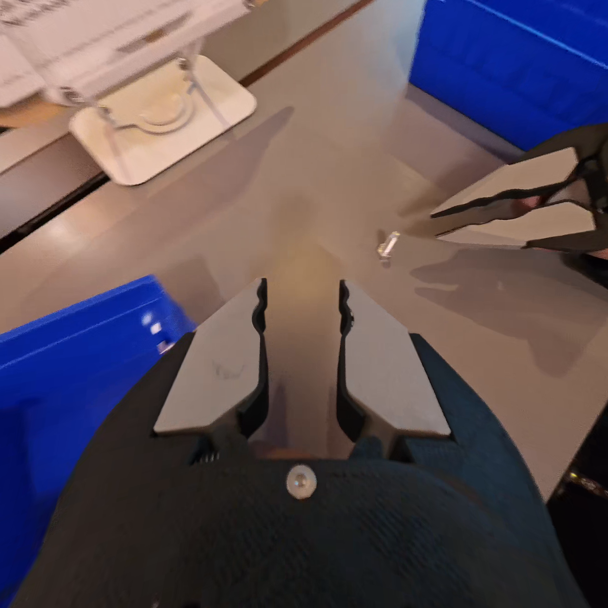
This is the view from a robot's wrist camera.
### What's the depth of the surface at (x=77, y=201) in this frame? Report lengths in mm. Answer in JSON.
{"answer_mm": 334}

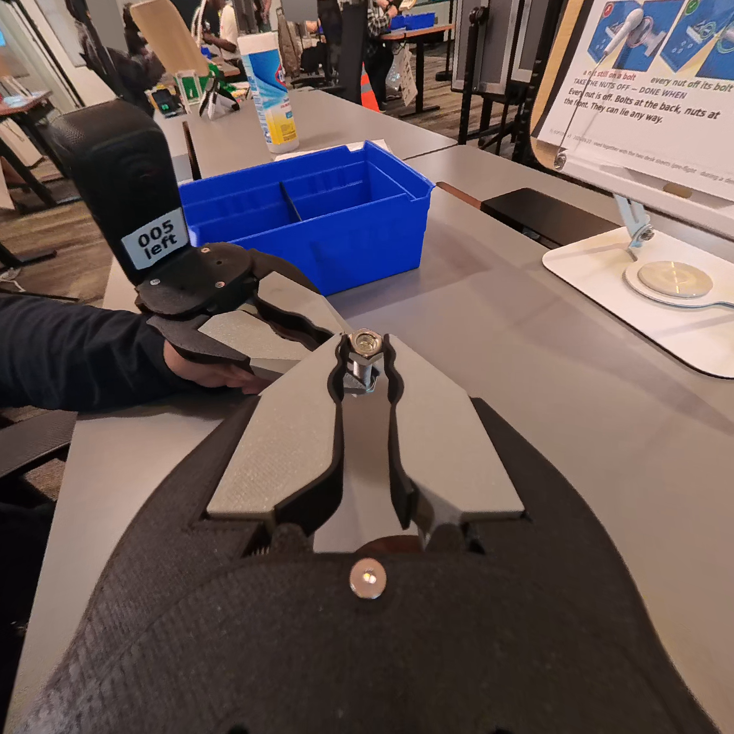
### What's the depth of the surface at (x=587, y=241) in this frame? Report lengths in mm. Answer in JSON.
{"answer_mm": 403}

